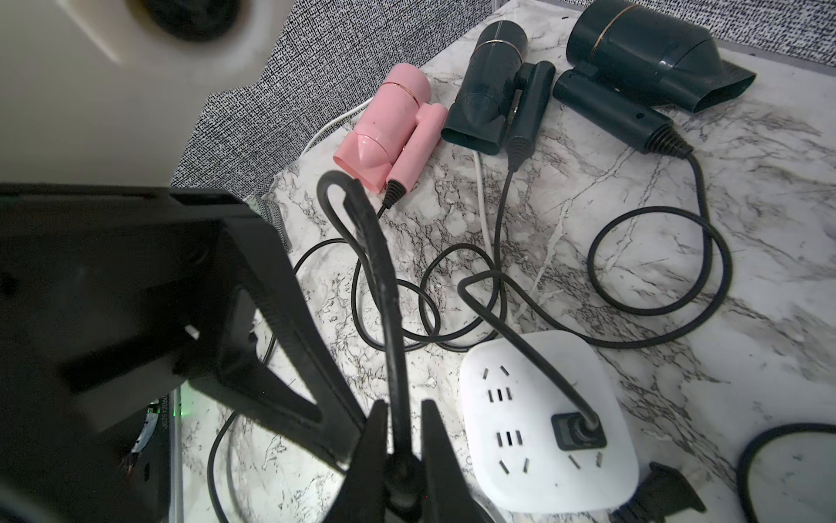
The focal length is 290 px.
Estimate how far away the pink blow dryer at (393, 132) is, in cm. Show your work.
Real span ≈ 9.8 cm
Opposite edges: (364, 112), (429, 156)
Apparent span = √((429 - 364)² + (156 - 112)²) = 78 px
Depth = focal length · real span / apparent span = 290 · 9.8 / 78 = 36.4 cm
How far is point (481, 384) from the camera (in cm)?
21.6
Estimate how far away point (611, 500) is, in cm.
16.6
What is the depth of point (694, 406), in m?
0.19
